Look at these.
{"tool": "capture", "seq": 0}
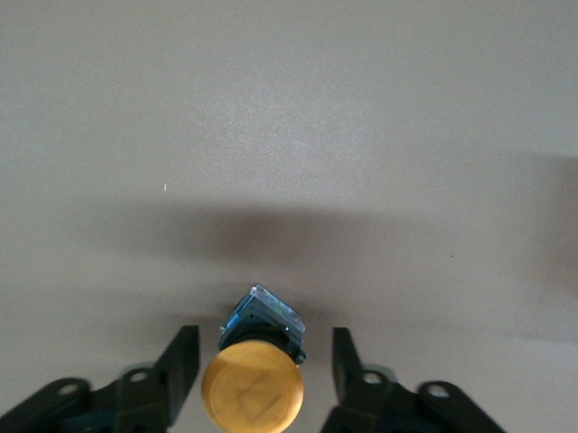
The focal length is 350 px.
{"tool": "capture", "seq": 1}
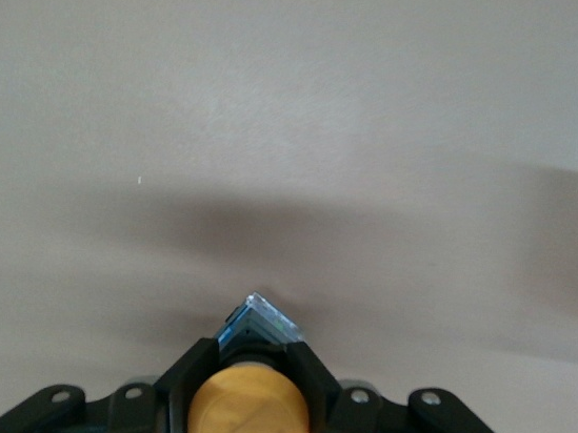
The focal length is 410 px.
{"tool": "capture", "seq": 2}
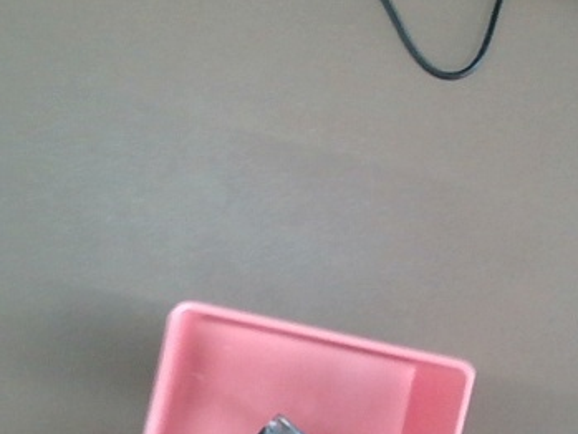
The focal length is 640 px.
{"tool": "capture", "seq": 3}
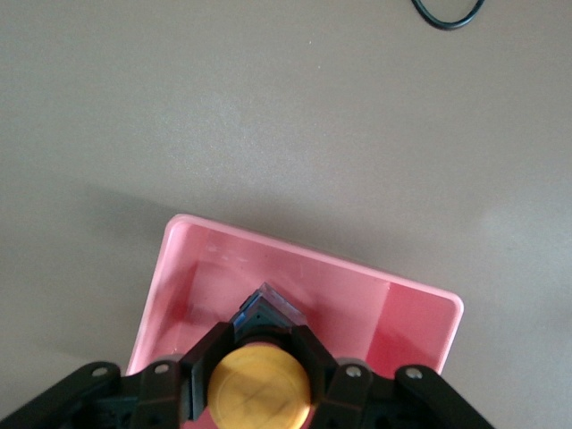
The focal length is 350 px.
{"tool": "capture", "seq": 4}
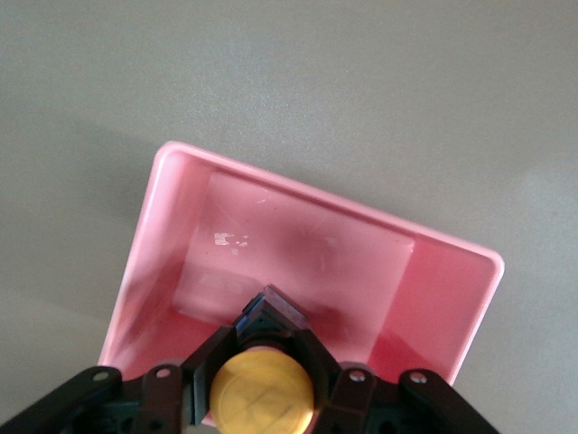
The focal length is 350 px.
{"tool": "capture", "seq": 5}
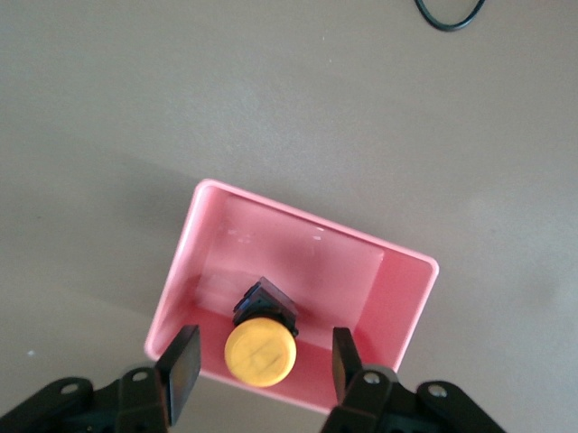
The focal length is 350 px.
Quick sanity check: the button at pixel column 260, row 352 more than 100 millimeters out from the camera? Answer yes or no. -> Yes
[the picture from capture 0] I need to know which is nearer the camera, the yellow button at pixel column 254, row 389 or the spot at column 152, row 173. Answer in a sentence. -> Between the spot at column 152, row 173 and the yellow button at pixel column 254, row 389, the nearer to the camera turns out to be the yellow button at pixel column 254, row 389.
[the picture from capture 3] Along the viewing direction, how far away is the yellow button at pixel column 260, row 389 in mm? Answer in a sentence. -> The yellow button at pixel column 260, row 389 has a depth from the camera of 122 millimeters.
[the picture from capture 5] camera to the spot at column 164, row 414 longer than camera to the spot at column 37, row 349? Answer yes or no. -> No
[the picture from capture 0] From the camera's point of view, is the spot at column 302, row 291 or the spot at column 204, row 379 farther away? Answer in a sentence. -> Of the spot at column 204, row 379 and the spot at column 302, row 291, the one sitting further away is the spot at column 302, row 291.
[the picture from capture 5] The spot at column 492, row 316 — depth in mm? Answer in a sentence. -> The camera sees the spot at column 492, row 316 at a depth of 277 millimeters.
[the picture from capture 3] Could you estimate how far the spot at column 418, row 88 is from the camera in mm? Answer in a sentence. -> The camera is separated from the spot at column 418, row 88 by 225 millimeters.
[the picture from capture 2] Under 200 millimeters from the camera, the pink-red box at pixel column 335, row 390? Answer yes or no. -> No
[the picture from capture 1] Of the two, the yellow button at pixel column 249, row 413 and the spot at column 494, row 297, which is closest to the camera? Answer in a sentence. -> Comparing how far the yellow button at pixel column 249, row 413 and the spot at column 494, row 297 are from the camera, the nearer is the yellow button at pixel column 249, row 413.
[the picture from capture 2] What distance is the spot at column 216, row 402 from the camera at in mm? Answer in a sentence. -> The spot at column 216, row 402 sits 348 millimeters from the camera.
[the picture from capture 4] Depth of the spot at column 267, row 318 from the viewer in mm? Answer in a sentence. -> The estimated depth of the spot at column 267, row 318 from the camera is 161 millimeters.
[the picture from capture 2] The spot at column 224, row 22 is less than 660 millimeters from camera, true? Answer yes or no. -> Yes
